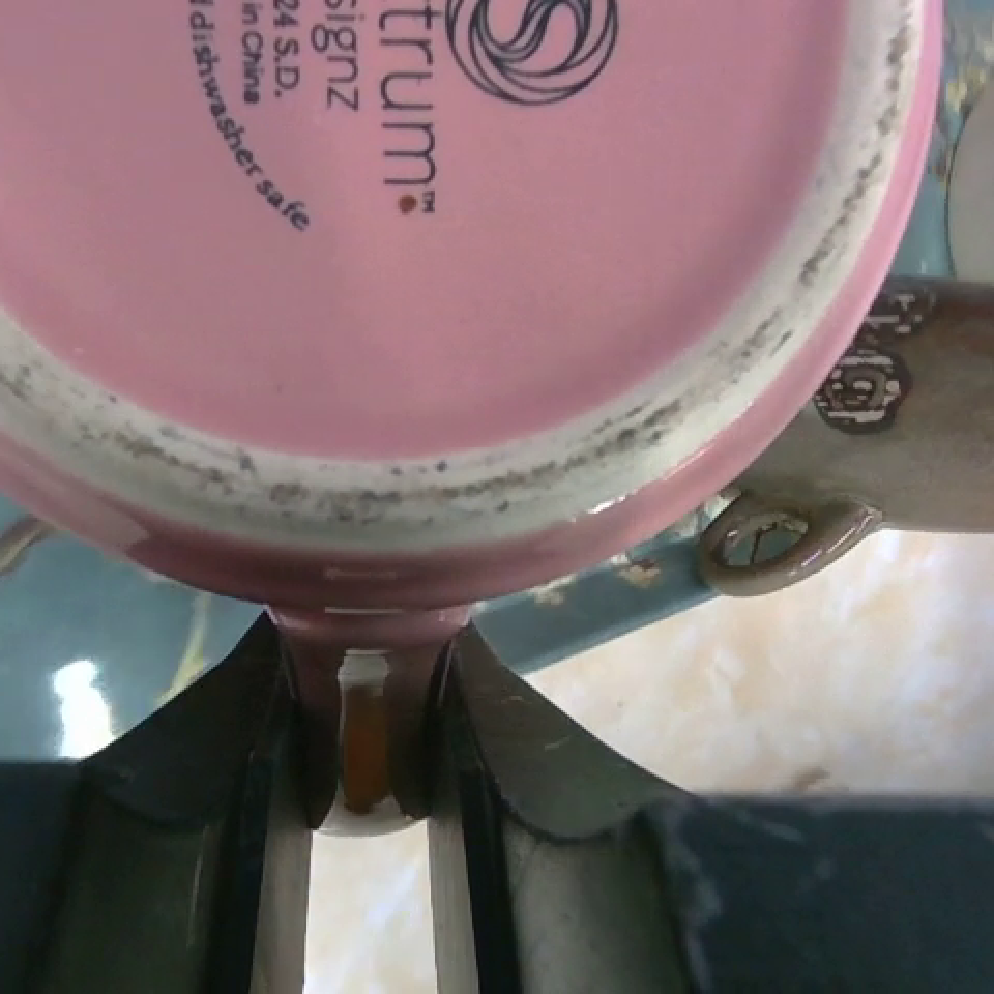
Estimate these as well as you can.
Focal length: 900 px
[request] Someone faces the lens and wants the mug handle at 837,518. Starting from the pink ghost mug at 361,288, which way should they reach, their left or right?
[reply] Left.
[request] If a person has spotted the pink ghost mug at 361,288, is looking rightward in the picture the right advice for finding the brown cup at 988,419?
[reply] Yes.
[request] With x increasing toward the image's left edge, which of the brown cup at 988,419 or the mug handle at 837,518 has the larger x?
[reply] The mug handle.
